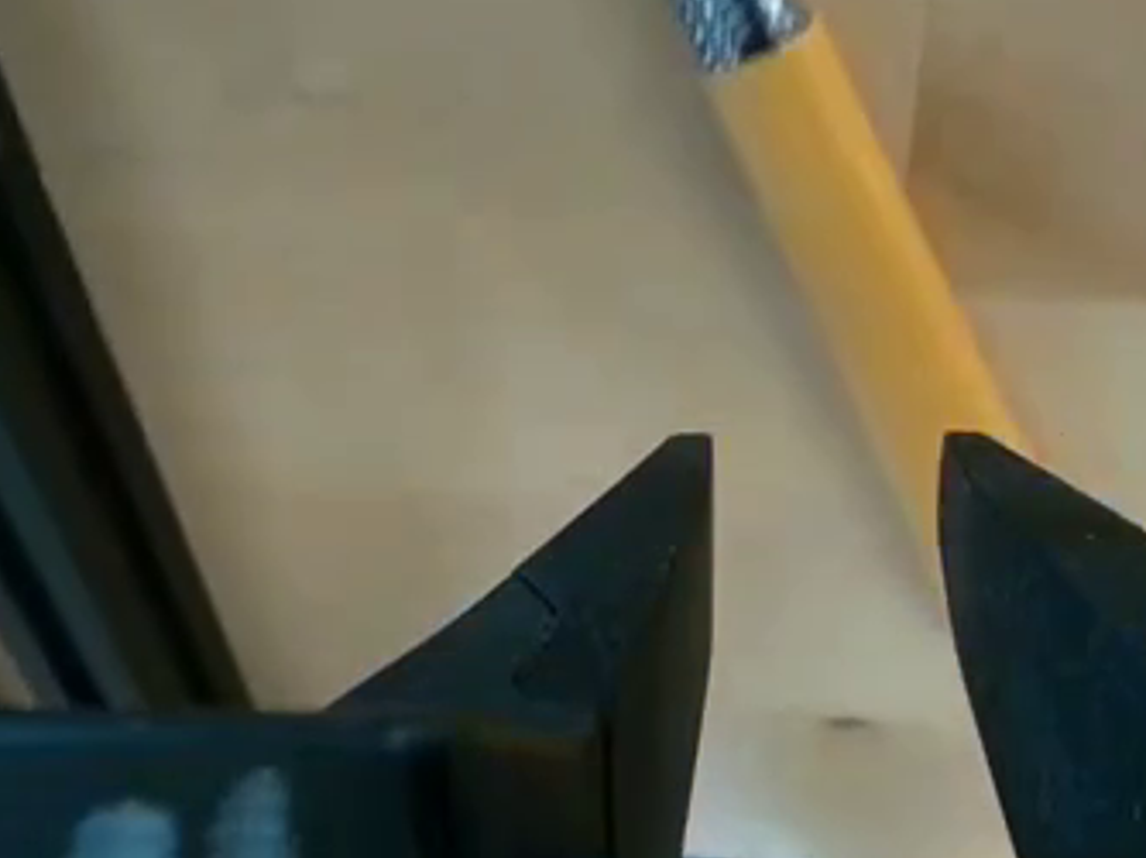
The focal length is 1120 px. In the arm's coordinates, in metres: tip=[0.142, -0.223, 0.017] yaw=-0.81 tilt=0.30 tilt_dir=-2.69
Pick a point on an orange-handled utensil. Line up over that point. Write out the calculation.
Orange-handled utensil: pixel (818, 183)
Going straight down, the gripper lands at: (846, 332)
Gap right in the image ≈ -0.004 m
Gap up in the image ≈ 0.019 m
Image right, in the arm's axes = (cos(yaw), sin(yaw)) = (cos(-0.81), sin(-0.81)) = (0.689, -0.724)
Image up, in the arm's axes = (-sin(yaw), cos(yaw)) = (0.724, 0.689)
Move = gap right · image right + gap up · image up = -0.004 · (0.689, -0.724) + 0.019 · (0.724, 0.689) = (0.011, 0.016) m
Target = tip + move = (0.142, -0.223) + (0.011, 0.016) = (0.153, -0.207) m
Distance to move = √(0.011² + 0.016²) = 0.019 m
Lined up before moving (within 0.02 m)? 0.019 < 0.02, so yes
